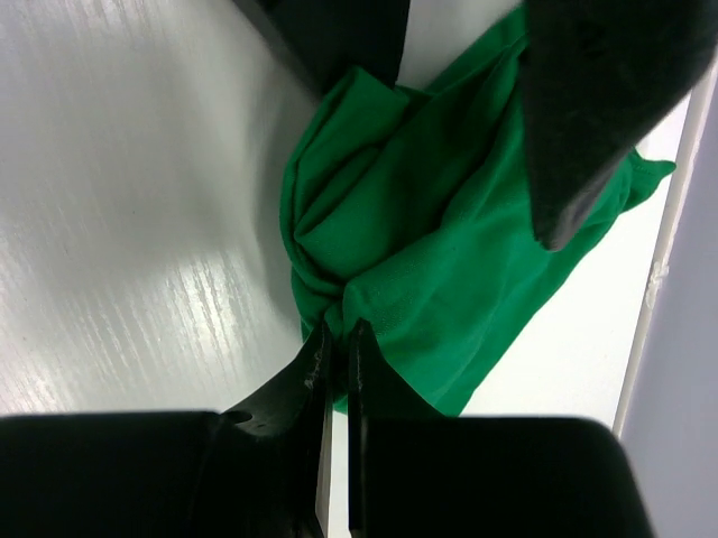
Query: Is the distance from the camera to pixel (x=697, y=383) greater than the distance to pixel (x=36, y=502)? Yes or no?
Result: Yes.
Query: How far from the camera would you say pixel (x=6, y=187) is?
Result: Approximately 13.3 centimetres.
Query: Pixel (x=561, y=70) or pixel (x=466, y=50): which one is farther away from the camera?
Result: Pixel (x=466, y=50).
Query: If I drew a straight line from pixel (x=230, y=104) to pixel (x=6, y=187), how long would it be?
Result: Approximately 7.4 centimetres.
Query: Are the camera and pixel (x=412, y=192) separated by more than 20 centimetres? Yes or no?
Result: No.
